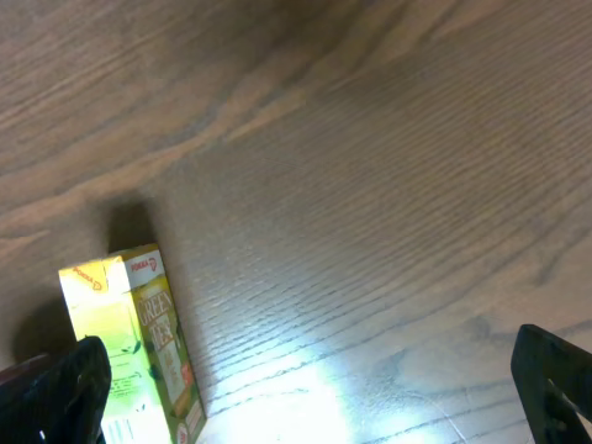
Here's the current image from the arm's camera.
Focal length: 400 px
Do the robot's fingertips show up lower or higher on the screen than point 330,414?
Higher.

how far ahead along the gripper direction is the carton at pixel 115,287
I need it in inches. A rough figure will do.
4 in.

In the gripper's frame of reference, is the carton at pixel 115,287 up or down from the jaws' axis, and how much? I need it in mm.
55 mm down.

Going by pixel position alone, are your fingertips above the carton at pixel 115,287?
No.

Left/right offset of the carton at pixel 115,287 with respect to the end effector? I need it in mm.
104 mm left.

